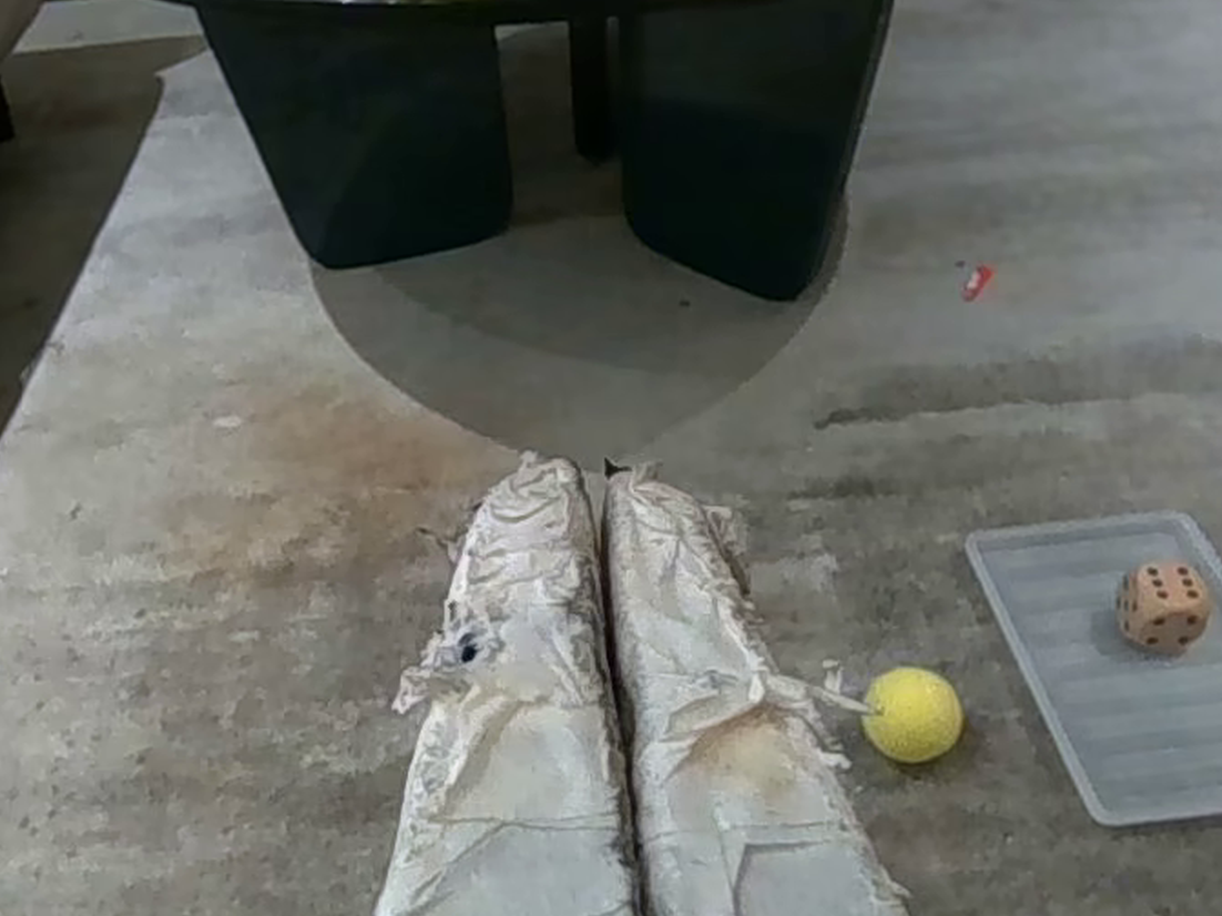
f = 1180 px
> Can you tell whether the fuzzy yellow-green tennis ball near (913, 722) is broader than 90 mm?
(A) Yes (B) No
B
> The fuzzy yellow-green tennis ball near (913, 722) — depth?
(A) 421 mm (B) 795 mm
B
